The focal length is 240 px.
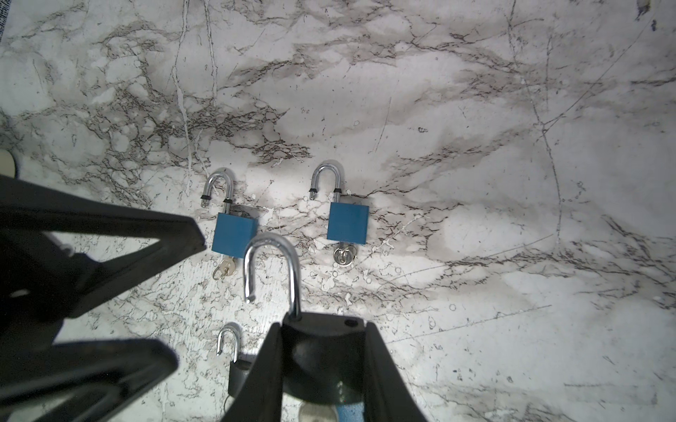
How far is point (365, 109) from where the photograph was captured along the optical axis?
0.241 m

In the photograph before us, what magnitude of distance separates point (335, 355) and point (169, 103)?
1.103 ft

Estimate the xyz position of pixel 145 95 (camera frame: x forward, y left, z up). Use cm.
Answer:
(30.4, 23.6, 12.9)

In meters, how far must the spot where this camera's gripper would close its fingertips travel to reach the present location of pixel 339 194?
0.149

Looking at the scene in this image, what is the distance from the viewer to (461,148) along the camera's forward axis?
219 mm

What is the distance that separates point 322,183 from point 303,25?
0.559ft

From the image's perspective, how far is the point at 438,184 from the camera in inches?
8.65

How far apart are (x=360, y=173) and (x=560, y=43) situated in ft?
0.676

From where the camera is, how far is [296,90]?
259 millimetres

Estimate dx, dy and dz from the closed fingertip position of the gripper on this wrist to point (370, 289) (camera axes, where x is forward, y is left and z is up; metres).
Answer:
(0.129, -0.041, -0.027)

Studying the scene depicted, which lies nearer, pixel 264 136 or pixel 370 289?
pixel 370 289

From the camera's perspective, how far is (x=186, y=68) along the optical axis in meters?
0.294

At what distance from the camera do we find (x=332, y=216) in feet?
0.744

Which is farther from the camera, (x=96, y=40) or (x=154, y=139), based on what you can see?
(x=96, y=40)

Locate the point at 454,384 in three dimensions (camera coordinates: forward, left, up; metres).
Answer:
(0.202, -0.108, -0.146)

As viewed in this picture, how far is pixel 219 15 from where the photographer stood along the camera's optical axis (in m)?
0.291

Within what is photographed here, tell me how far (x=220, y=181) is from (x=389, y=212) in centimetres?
18.9

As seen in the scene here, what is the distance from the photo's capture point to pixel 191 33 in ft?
0.977

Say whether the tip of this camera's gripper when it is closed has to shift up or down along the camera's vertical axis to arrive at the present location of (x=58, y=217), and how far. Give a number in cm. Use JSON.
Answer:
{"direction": "up", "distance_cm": 4.6}

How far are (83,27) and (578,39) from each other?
1.966ft

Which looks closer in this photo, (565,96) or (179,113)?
(565,96)

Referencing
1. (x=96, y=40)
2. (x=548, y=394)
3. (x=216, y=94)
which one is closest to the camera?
(x=548, y=394)

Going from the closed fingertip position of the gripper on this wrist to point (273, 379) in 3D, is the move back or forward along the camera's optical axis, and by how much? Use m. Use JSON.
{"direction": "back", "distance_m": 0.025}

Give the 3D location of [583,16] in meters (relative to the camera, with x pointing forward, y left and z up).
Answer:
(0.208, -0.225, 0.153)

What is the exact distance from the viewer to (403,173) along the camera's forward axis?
0.227m

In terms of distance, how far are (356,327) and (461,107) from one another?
21.8cm

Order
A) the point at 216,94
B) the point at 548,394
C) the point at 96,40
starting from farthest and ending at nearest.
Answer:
1. the point at 96,40
2. the point at 216,94
3. the point at 548,394
